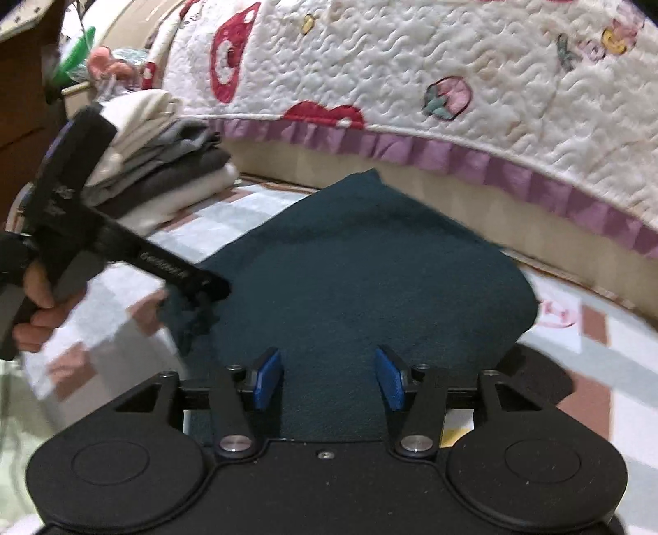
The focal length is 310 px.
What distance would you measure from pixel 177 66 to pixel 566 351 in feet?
3.44

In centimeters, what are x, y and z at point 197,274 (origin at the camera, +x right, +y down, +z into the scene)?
(-9.7, -0.6, 21.1)

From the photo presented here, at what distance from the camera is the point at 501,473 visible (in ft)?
0.14

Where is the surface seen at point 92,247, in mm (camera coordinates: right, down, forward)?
(-153, -23, 155)

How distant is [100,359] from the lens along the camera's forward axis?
244 millimetres

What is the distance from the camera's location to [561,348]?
0.804ft

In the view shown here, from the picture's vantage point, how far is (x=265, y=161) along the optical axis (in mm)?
624

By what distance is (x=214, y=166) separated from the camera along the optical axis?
1.668ft

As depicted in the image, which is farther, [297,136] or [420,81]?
[297,136]

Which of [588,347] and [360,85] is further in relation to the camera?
[360,85]

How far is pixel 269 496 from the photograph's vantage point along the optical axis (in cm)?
4.3

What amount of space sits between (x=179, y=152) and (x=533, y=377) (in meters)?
0.57

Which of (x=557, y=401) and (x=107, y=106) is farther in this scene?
(x=107, y=106)

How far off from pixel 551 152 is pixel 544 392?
290 millimetres

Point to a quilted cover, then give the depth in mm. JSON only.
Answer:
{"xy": [411, 82], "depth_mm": 363}

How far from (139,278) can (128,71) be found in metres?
0.77

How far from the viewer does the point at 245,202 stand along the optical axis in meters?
0.54

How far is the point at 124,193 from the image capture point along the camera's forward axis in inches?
15.14
